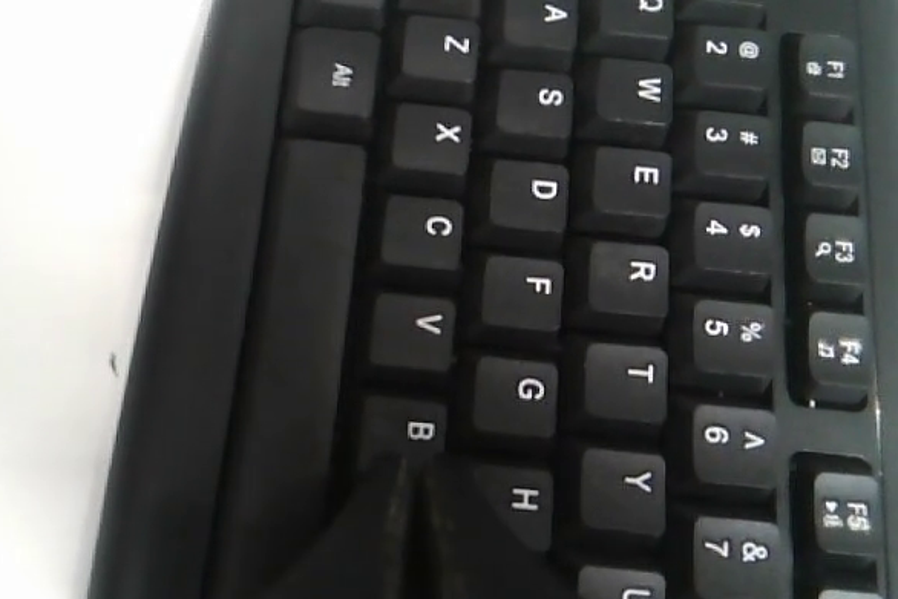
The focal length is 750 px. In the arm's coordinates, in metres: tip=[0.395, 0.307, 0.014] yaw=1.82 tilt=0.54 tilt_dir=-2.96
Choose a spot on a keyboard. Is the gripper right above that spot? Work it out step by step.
Keyboard: at (530, 201)
Where the gripper would land: (413, 544)
Error right in the image: about 0.021 m
Error up in the image: about 0.063 m
Image right, in the arm's axes = (cos(yaw), sin(yaw)) = (cos(1.82), sin(1.82)) = (-0.247, 0.969)
Image up, in the arm's axes = (-sin(yaw), cos(yaw)) = (-0.969, -0.247)
Move = error right * image right + error up * image up = 0.021 * (-0.247, 0.969) + 0.063 * (-0.969, -0.247) = (-0.066, 0.005) m
Target = tip + move = (0.395, 0.307) + (-0.066, 0.005) = (0.329, 0.312) m
Length of the move = sqrt((-0.066)^2 + 0.005^2) = 0.066 m
Lined up (within 0.02 m)? 0.066 >= 0.02, so no
